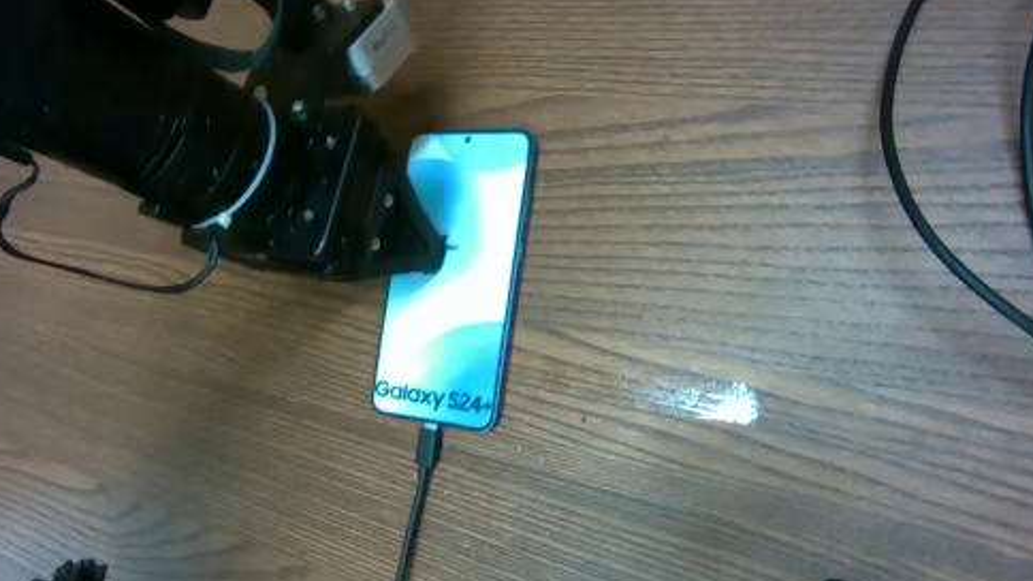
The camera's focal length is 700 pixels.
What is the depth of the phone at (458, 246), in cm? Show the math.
Actual size ≈ 15.8 cm
Edges: (433, 422), (476, 130)
Size in pixels = sqrt((476 - 433)^2 + (422 - 130)^2) = 295 px
Depth = focal length * actual size / size in pixels = 700 * 15.8 / 295 = 37.5 cm
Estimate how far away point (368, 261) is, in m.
0.310
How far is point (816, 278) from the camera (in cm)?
30.8
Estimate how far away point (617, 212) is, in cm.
34.6
